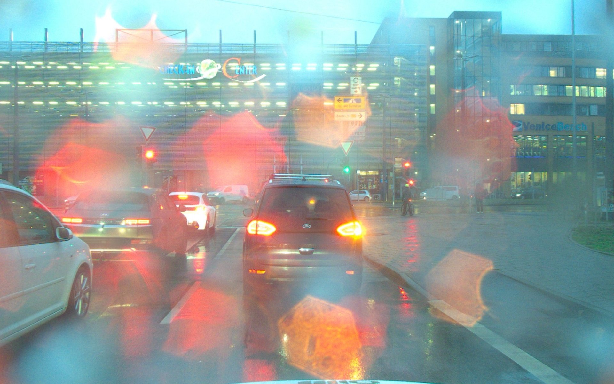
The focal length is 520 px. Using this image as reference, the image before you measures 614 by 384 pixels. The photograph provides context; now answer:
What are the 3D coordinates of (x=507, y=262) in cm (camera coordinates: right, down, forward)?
(397, 143, 1051)

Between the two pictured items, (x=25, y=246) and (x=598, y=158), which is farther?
(x=598, y=158)

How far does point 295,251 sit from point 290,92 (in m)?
20.4

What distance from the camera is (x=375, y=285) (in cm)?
715

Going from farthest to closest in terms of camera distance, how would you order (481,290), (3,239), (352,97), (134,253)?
(352,97)
(134,253)
(481,290)
(3,239)

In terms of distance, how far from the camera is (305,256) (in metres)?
7.11

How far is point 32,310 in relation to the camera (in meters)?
4.86

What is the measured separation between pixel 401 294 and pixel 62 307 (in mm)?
4191

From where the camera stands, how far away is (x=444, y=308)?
7.17 meters

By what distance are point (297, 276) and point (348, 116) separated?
20367mm

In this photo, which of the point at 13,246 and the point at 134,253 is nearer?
the point at 13,246

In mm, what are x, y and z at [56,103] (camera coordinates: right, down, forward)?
(-39522, -12504, 79726)

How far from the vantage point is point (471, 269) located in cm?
996

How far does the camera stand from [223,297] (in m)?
6.89

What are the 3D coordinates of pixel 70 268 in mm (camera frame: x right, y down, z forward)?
(-2683, 845, 5727)

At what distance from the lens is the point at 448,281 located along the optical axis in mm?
8873

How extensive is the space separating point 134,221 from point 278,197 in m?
3.58

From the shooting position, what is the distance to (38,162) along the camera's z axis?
79346mm

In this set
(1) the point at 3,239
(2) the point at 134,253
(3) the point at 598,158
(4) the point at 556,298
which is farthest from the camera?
(3) the point at 598,158

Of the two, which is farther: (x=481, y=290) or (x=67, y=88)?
(x=67, y=88)

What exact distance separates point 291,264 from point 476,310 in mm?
2566

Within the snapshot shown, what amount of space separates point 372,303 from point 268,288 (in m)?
1.43

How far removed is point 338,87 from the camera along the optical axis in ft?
87.5
